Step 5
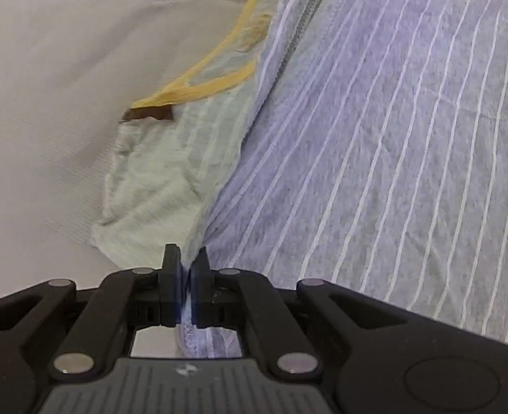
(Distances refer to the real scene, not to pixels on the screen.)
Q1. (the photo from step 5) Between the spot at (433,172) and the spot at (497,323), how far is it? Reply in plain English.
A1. 12 cm

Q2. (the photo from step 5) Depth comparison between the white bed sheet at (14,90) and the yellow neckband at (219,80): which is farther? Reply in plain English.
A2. Looks like the white bed sheet.

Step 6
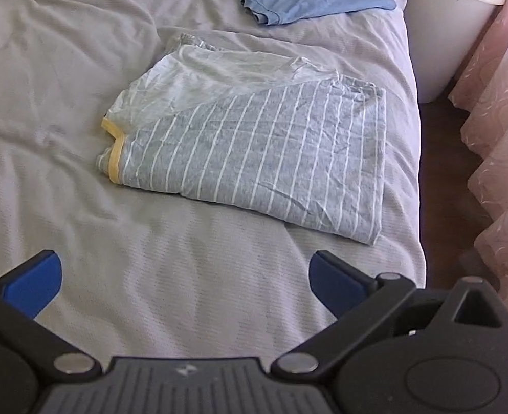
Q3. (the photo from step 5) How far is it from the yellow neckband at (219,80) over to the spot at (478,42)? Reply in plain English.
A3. I get 24 cm.

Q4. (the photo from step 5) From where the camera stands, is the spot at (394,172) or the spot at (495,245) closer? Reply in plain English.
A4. The closer one is the spot at (495,245).

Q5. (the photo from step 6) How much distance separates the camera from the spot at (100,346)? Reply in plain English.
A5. The camera is 31 cm from the spot at (100,346).

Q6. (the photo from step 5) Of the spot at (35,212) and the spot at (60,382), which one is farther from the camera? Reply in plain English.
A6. Farther: the spot at (35,212)

